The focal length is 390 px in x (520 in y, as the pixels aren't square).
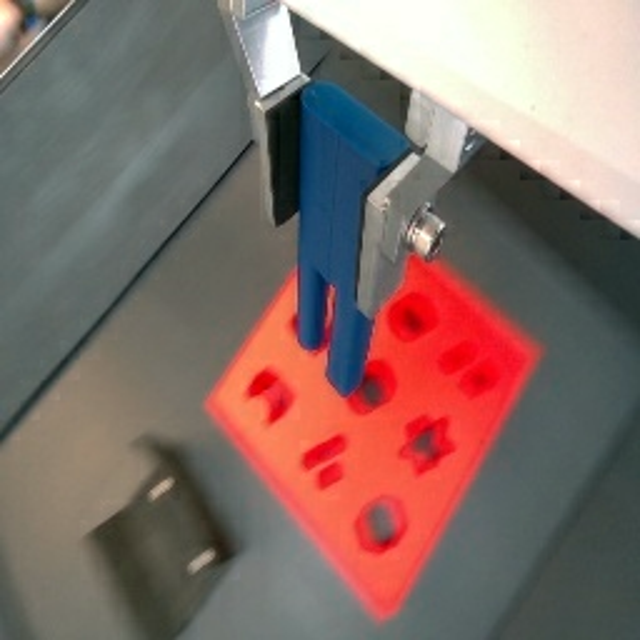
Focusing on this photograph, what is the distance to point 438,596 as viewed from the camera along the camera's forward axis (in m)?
0.374

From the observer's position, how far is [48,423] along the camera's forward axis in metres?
0.481

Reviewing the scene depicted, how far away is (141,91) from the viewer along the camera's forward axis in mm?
472

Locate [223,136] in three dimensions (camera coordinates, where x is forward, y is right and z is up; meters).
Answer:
(0.516, -0.118, 0.183)

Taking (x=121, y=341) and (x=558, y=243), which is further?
(x=121, y=341)

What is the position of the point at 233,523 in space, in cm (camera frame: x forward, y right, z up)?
(41.9, -8.5, -16.5)

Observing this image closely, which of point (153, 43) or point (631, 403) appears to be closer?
point (631, 403)

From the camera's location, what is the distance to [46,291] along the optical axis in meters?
0.471

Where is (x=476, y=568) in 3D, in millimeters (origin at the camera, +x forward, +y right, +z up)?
(375, 159, -181)

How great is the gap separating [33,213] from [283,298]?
0.308 m

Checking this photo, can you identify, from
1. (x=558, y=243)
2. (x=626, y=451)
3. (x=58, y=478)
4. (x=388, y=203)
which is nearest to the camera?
(x=388, y=203)

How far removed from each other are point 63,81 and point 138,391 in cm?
28.2

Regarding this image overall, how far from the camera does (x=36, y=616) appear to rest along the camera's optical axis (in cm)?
42.8

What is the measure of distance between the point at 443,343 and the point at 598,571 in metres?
0.194

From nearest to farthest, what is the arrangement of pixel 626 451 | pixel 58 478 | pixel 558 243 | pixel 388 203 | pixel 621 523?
pixel 388 203 → pixel 621 523 → pixel 626 451 → pixel 558 243 → pixel 58 478

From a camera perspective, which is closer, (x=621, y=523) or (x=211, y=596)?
(x=621, y=523)

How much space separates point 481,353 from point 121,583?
397mm

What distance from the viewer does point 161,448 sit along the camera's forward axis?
1.320ft

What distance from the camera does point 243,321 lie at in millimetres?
474

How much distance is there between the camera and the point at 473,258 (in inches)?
17.64

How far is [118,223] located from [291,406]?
28.5cm

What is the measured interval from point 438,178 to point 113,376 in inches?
18.83

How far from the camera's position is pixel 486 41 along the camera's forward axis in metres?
0.065
